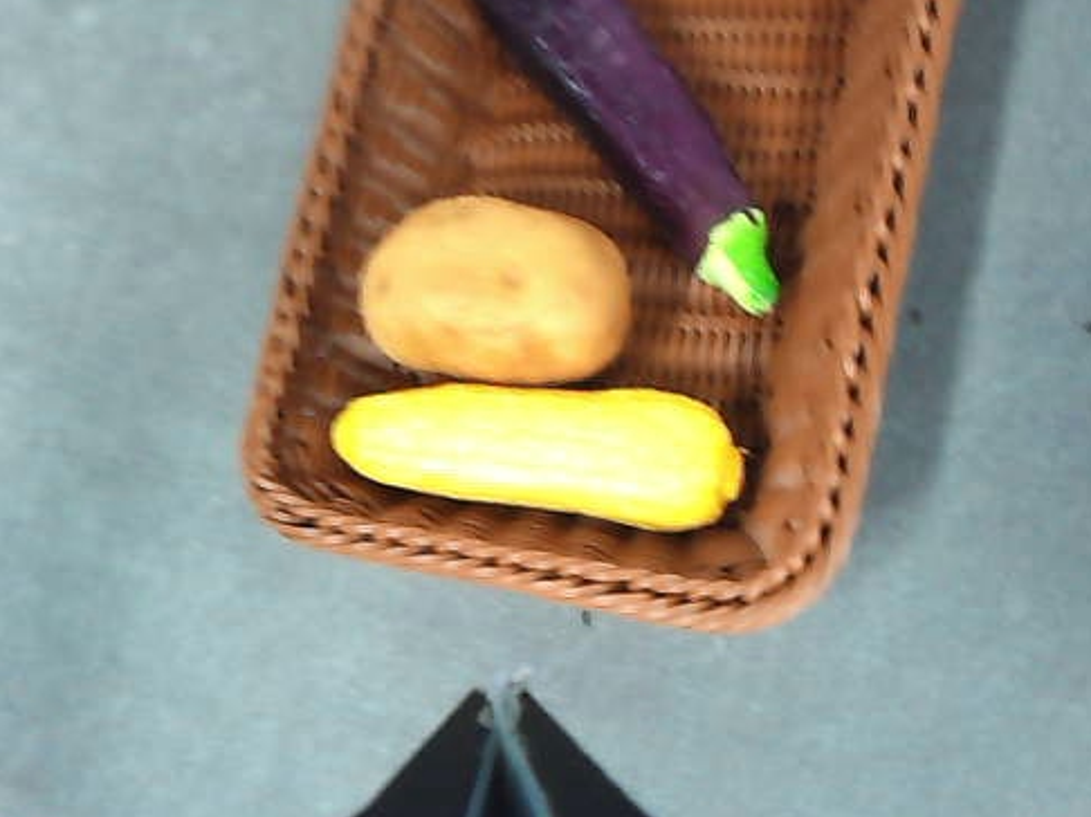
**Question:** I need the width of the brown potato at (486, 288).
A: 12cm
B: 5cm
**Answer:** B: 5cm

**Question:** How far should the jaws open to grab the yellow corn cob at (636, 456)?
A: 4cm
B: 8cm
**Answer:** A: 4cm

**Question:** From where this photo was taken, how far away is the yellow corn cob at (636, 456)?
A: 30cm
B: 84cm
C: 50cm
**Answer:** A: 30cm

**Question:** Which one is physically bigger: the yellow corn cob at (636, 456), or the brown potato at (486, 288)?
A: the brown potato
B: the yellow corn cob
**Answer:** B: the yellow corn cob

